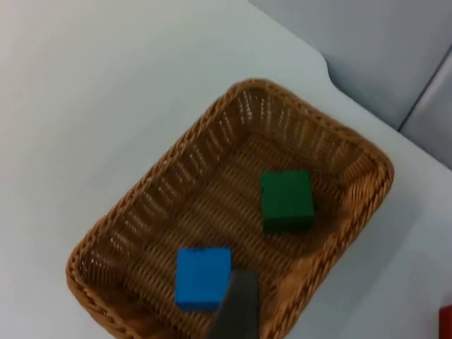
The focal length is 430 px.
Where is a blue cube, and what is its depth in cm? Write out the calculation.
Pixel: (203, 277)
Edges: (203, 248), (203, 311)
Apparent size = 311 - 248 = 63 px
Actual size ≈ 6.0 cm
Depth = focal length · actual size / apparent size = 430 · 6.0 / 63 = 41.0 cm
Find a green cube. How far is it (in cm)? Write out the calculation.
Pixel: (287, 201)
Edges: (285, 170), (289, 230)
Apparent size = √((289 - 285)² + (230 - 170)²) = 60 px
Actual size ≈ 6.3 cm
Depth = focal length · actual size / apparent size = 430 · 6.3 / 60 = 45.1 cm
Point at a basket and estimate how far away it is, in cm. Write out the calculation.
Pixel: (157, 176)
Edges: (153, 165), (311, 296)
Apparent size = √((311 - 153)² + (296 - 165)²) = 205 px
Actual size ≈ 19.6 cm
Depth = focal length · actual size / apparent size = 430 · 19.6 / 205 = 41.1 cm
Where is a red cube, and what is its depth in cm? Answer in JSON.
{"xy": [446, 321], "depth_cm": 39.9}
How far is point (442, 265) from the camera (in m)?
0.441
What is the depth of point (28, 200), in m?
0.494
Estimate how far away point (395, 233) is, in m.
0.457
